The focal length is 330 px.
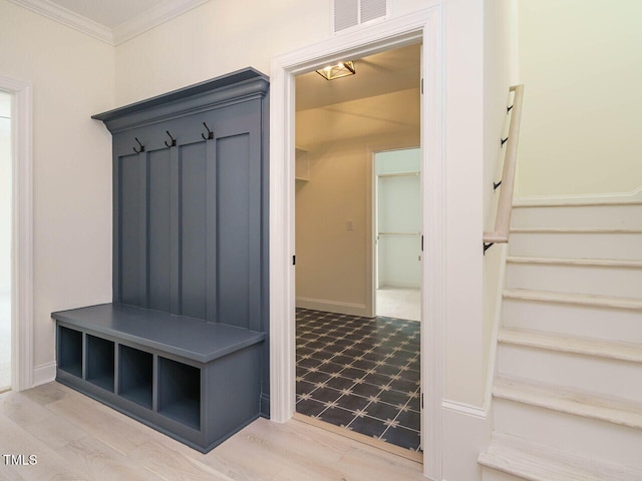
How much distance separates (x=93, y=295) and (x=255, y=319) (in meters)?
1.74

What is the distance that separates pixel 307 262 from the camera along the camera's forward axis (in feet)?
16.7

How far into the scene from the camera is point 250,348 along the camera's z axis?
6.80ft

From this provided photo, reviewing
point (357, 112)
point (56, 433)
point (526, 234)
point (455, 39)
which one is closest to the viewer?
point (455, 39)

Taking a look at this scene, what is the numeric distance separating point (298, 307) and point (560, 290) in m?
3.72

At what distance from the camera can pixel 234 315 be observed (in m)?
2.28

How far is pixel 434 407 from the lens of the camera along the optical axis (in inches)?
62.7

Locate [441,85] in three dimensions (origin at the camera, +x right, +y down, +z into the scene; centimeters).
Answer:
(57, -73, 157)

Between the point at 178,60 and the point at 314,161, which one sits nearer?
the point at 178,60

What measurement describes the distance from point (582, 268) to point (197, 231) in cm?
255

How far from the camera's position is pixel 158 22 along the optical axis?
2734 millimetres

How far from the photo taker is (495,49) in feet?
6.13

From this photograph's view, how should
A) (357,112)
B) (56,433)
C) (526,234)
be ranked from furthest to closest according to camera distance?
(357,112)
(526,234)
(56,433)

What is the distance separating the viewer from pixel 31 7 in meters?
2.52

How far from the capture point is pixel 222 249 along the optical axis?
7.66ft

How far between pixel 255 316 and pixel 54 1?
114 inches

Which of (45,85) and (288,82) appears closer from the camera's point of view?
(288,82)

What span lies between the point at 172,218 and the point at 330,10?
1828 mm

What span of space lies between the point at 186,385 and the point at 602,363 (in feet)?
7.85

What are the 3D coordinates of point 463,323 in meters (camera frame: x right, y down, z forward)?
(0.66, 0.38, 1.53)

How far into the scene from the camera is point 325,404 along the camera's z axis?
2268mm

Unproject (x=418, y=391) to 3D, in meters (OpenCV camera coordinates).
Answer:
(0.72, 1.11, 2.45)
